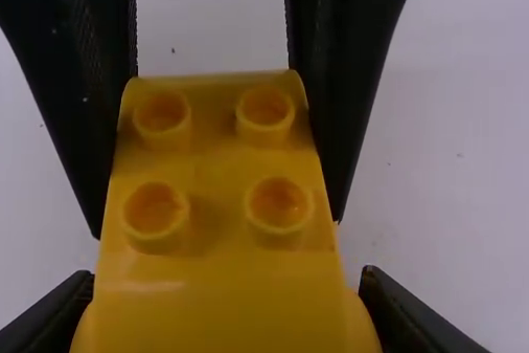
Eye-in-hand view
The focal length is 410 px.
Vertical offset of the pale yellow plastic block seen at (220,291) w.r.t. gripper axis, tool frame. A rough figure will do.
0.03m up
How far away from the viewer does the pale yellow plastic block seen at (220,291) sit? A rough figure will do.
Approximately 0.06m
